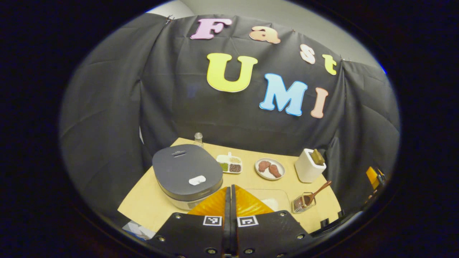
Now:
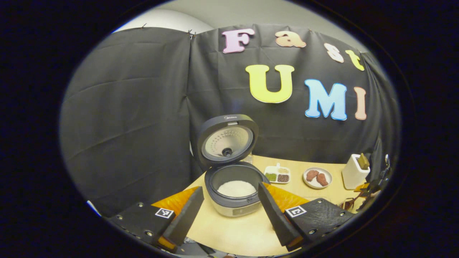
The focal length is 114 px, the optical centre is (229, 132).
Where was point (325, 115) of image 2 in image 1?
[280, 109]
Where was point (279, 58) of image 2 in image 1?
[246, 50]
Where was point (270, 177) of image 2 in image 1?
[222, 167]
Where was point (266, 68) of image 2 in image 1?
[229, 57]
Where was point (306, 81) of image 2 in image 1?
[266, 75]
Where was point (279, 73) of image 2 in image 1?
[241, 64]
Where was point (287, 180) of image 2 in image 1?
[239, 170]
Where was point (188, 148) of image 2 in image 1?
[138, 135]
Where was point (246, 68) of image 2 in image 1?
[208, 56]
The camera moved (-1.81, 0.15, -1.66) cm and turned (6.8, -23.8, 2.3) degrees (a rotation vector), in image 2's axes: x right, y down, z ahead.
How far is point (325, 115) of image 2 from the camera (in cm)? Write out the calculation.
Match in image 1: (280, 109)
Lens distortion: too large to triangulate
Estimated depth ~ 60.1 cm
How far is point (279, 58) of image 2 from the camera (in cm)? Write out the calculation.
Match in image 1: (246, 50)
Lens distortion: too large to triangulate
Estimated depth ~ 59.5 cm
